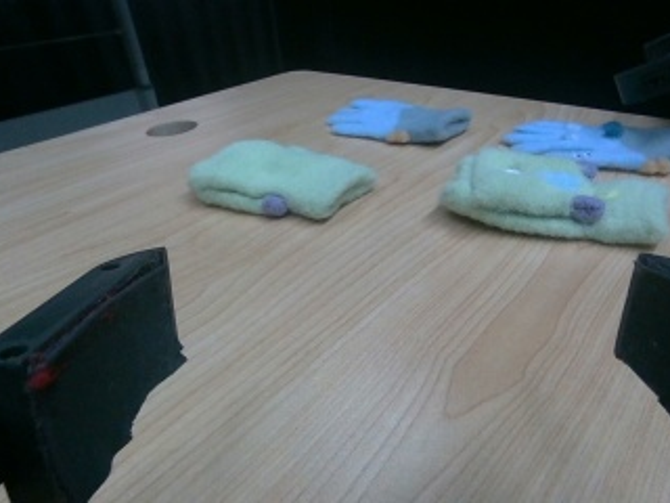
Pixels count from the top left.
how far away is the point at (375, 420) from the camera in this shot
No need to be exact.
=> 15 cm
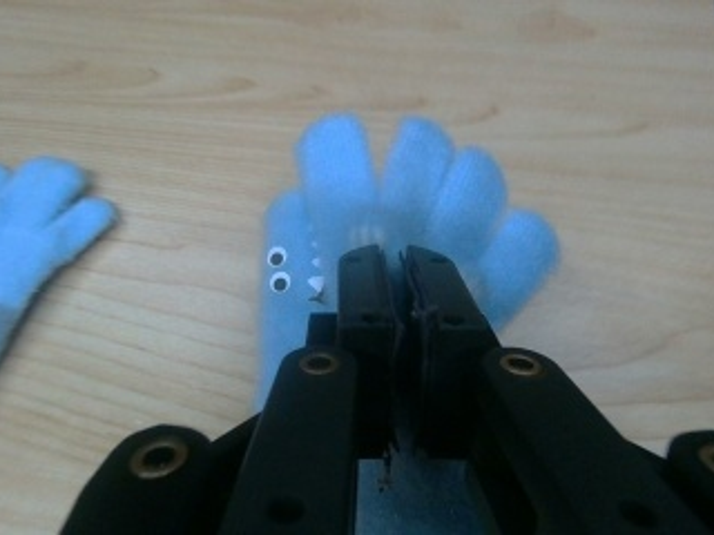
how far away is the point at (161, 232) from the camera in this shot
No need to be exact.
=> 20 cm
